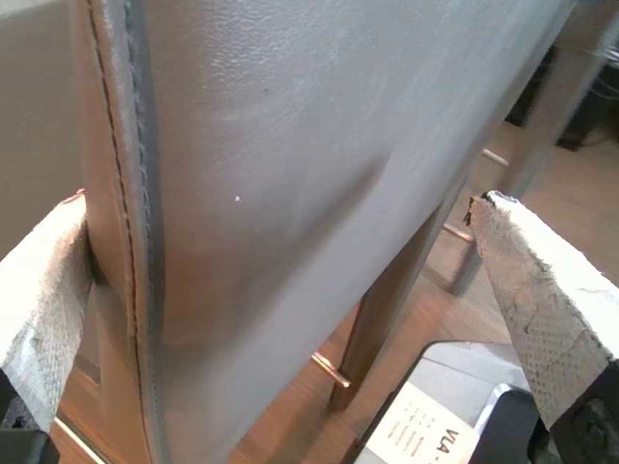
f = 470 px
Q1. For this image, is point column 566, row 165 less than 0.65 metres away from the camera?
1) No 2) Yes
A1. 1) No

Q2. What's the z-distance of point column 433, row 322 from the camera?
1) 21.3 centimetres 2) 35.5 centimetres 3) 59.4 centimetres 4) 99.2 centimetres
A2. 4) 99.2 centimetres

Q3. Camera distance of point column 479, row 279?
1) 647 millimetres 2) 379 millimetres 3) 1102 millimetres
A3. 3) 1102 millimetres

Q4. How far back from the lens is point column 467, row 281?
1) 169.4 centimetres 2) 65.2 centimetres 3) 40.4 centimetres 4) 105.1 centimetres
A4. 4) 105.1 centimetres

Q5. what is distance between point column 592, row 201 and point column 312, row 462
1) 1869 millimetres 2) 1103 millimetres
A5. 2) 1103 millimetres

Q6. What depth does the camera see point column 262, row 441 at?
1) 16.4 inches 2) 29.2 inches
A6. 2) 29.2 inches

